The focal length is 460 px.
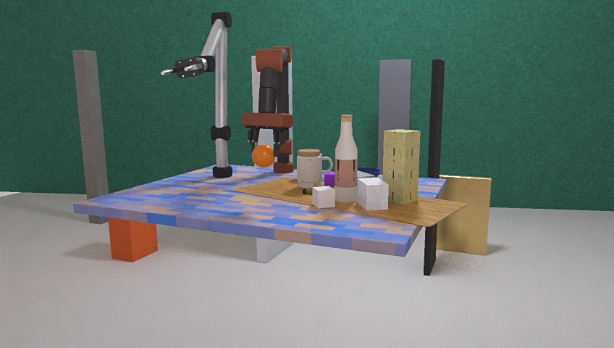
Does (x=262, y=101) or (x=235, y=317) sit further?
(x=235, y=317)

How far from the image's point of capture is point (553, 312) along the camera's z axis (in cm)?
234.5

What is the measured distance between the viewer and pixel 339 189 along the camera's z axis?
124.5cm

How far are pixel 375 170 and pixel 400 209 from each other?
432mm

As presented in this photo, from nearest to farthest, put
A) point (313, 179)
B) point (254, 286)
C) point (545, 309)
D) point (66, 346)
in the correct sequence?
point (313, 179), point (66, 346), point (545, 309), point (254, 286)

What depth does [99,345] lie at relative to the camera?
2078 millimetres

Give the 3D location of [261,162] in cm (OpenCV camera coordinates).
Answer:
(-11.8, -3.1, 118.8)

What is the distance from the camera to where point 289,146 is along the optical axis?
167.1 centimetres

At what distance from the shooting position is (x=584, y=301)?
2.460 metres

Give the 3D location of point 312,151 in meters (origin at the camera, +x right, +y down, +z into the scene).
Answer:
(0.016, -0.069, 1.394)

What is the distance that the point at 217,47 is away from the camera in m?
1.575

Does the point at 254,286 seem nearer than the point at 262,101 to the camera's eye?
No

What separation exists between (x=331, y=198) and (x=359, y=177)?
0.583 feet

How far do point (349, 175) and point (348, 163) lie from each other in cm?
3.3

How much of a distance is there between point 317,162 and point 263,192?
18.6 cm

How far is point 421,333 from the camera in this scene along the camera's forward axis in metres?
2.161

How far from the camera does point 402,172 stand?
1199 millimetres
